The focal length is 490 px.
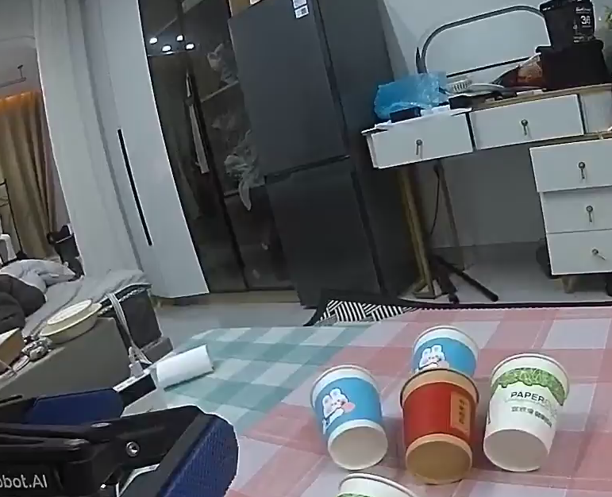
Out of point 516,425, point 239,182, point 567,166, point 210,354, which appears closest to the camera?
point 516,425

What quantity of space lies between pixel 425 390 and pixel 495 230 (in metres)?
1.963

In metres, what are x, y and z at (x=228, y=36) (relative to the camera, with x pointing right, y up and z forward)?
(-0.456, 1.089, 2.360)

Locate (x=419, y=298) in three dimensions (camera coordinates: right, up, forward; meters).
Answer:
(0.495, -0.220, 2.085)

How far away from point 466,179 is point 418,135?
1.859 feet

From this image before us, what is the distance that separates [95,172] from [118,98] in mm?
514

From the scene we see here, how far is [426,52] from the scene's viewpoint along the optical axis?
207.4 centimetres

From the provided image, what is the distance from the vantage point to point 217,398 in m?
0.874

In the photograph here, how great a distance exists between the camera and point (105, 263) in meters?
3.165

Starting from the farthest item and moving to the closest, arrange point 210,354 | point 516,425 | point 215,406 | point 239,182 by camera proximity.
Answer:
1. point 239,182
2. point 210,354
3. point 215,406
4. point 516,425

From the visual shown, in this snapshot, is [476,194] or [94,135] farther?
[94,135]

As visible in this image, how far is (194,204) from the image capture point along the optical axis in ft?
9.391

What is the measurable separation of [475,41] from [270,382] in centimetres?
174.0

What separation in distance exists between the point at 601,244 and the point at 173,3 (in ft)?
8.321

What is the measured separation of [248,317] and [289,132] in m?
0.971

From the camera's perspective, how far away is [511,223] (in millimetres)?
2121

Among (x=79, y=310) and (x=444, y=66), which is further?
(x=444, y=66)

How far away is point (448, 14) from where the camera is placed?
6.556 ft

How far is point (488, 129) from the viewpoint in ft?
5.225

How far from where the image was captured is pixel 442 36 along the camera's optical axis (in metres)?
2.004

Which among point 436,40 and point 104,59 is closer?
point 436,40

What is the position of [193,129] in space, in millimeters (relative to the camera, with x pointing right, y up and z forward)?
(-657, 665, 2656)

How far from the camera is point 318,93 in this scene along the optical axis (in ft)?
6.451
